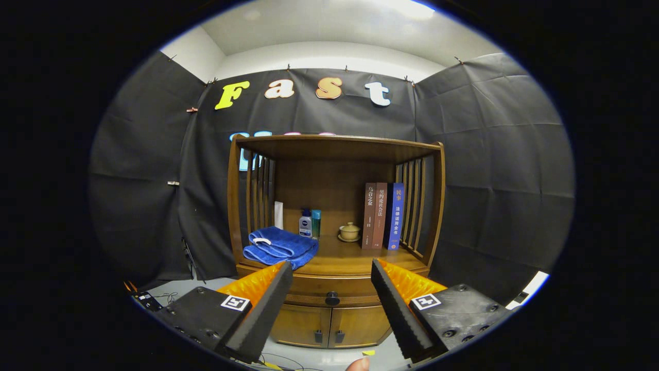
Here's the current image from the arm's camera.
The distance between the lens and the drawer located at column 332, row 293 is 362 millimetres.
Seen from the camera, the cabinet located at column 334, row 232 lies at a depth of 729 millimetres.
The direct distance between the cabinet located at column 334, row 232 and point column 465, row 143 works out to 955 millimetres.
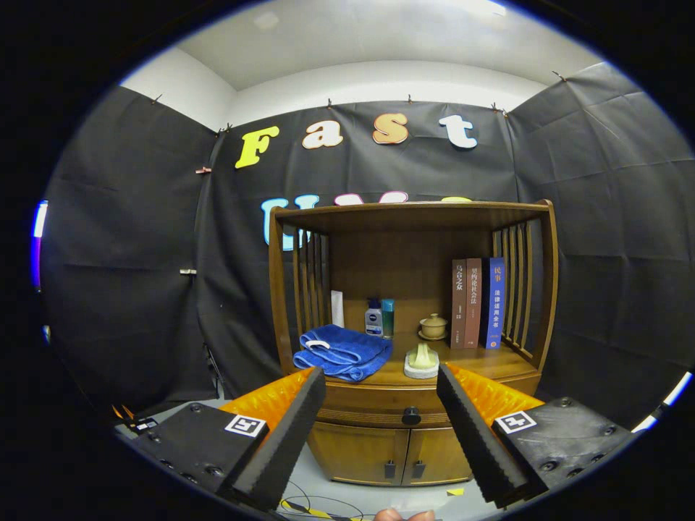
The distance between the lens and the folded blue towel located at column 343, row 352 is 469 millimetres.
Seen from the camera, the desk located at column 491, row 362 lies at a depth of 415 millimetres.
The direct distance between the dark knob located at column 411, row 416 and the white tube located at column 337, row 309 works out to 423 millimetres.
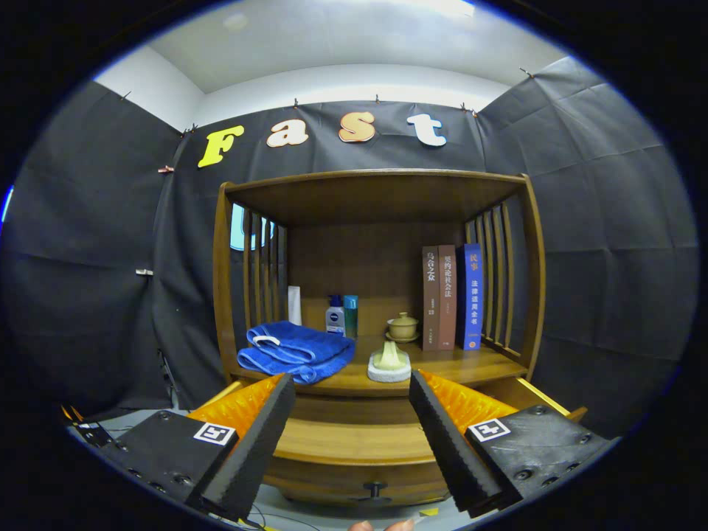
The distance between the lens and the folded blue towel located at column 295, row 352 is 389 millimetres.
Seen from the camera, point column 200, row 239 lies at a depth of 1048 millimetres.
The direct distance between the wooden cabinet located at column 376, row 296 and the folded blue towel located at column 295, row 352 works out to 348 millimetres.
